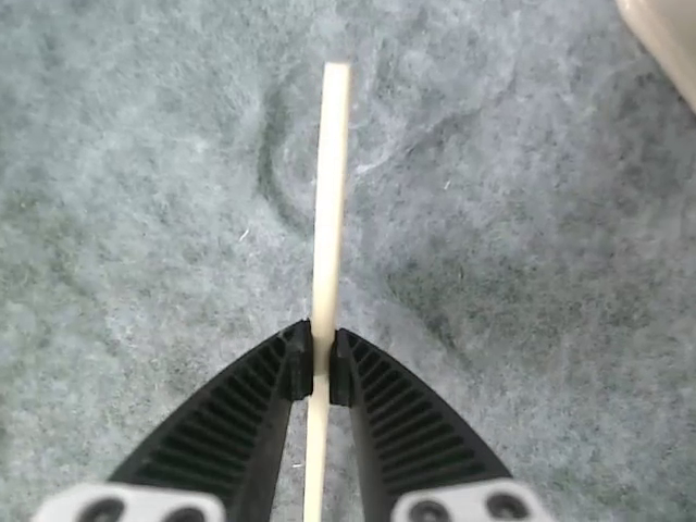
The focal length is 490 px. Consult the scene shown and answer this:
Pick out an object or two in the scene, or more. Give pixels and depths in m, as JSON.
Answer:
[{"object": "wooden chopstick", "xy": [328, 207], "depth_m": 0.114}, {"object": "basket", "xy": [665, 30], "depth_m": 0.132}]

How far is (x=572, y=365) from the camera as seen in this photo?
0.160 meters

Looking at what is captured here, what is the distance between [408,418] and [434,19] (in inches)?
4.28

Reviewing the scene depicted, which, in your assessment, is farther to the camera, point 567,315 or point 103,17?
point 567,315

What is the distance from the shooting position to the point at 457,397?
0.528ft

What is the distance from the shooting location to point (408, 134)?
14.5cm

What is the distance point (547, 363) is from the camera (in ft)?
0.525

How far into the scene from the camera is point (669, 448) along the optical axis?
0.166 meters

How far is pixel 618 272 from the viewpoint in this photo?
0.154 m

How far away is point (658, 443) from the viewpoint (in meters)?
0.166

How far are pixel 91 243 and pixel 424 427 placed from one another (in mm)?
113

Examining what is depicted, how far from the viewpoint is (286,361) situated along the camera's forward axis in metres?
0.113

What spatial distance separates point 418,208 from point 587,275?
5.8 cm

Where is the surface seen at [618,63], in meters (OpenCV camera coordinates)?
(0.075, -0.058, 0.143)

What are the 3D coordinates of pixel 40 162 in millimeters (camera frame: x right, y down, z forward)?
(-92, -29, 143)
